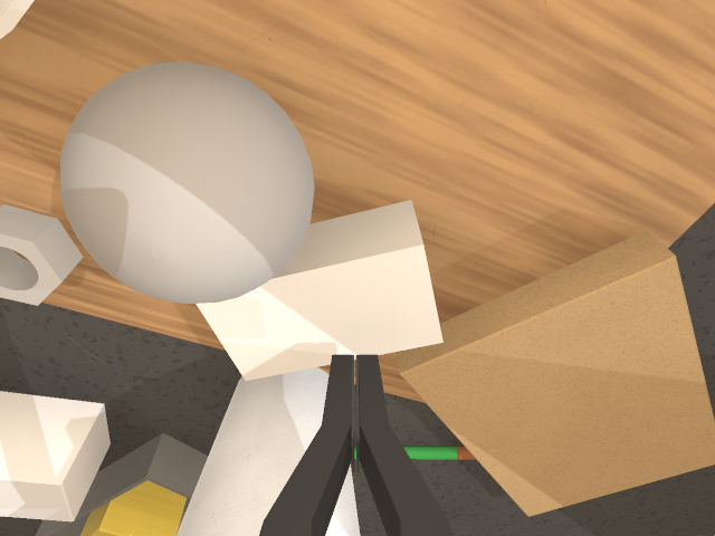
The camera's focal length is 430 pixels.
**How far from the camera would you say the ball @ column 187, row 182 is?**
Approx. 9.3 cm

**Estimate the distance between the camera and the nut @ column 39, row 248.**
Approx. 15.6 cm

**Can you tell how far the block @ column 335, row 297 is from the camera?**
Approx. 15.3 cm

**In this picture, how far from the camera is the box @ column 575, row 380?**
Approx. 20.2 cm

**Compared with point column 236, row 50, is the cup @ column 263, row 457 farther from the camera?**
Yes

**Could you check if point column 499, row 227 is closer to the camera than 10 cm?**
No

